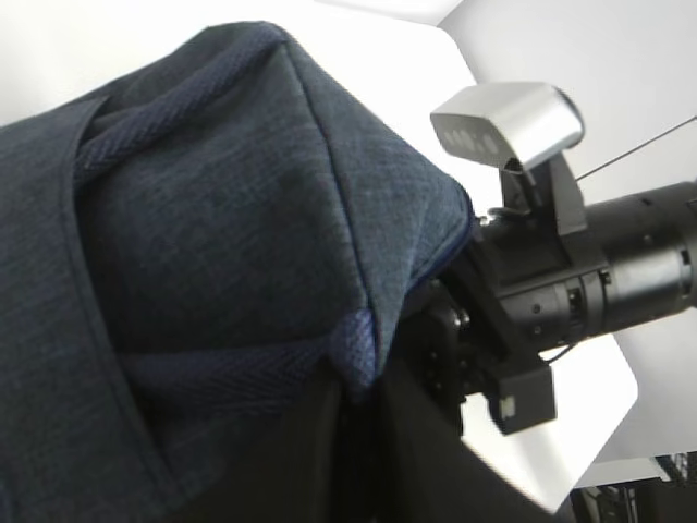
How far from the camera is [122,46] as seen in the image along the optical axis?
42.6cm

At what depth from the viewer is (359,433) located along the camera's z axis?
0.336 ft

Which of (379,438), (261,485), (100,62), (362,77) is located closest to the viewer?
(261,485)

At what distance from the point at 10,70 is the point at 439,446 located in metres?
0.394

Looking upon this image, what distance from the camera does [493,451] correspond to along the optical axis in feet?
1.606

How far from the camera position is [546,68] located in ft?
2.650

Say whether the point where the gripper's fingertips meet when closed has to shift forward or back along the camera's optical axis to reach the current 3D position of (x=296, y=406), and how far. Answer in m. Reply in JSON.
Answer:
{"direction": "back", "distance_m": 0.028}

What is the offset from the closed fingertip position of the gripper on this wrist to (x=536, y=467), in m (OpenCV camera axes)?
(0.176, 0.178, 0.394)

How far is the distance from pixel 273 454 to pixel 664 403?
868mm

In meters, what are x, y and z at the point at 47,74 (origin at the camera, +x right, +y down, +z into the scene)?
(-0.209, -0.118, 0.375)

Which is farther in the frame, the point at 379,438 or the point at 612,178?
the point at 612,178

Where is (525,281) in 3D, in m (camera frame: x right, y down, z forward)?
(0.077, 0.016, 0.234)

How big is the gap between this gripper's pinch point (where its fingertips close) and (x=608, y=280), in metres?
0.165

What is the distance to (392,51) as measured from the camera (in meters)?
0.729

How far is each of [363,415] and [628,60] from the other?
30.89 inches

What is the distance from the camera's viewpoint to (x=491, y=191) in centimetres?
73.2

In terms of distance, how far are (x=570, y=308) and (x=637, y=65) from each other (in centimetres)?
62.6

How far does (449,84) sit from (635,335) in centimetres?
46.2

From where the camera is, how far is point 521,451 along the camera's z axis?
0.511 meters

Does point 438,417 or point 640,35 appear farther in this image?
point 640,35

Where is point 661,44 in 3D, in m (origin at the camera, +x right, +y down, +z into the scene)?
(0.406, -0.259, 0.700)

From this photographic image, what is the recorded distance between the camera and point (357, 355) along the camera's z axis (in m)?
0.100

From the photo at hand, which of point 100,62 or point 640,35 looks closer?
point 100,62

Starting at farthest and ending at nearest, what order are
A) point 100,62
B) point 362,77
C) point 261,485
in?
point 362,77 → point 100,62 → point 261,485

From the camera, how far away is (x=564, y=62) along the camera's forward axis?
0.788 metres

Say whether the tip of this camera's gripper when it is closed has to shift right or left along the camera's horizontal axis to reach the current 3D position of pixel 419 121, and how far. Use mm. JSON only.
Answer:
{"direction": "right", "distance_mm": 89}

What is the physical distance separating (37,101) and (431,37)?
0.626 m
